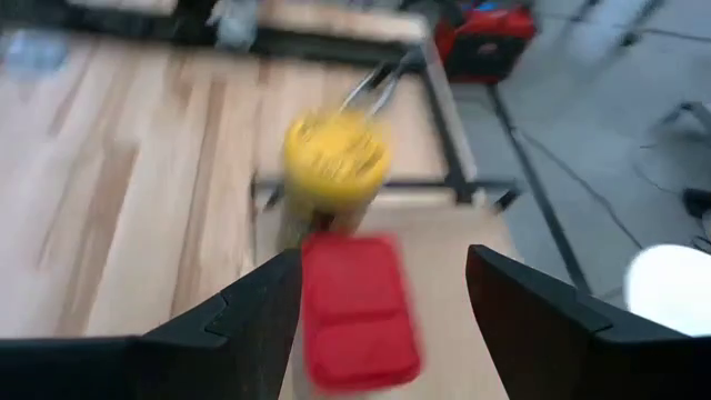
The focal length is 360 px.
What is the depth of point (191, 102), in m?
0.495
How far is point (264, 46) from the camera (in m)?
0.572
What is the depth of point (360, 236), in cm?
16.8
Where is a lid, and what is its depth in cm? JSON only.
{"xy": [337, 151], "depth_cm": 15.8}
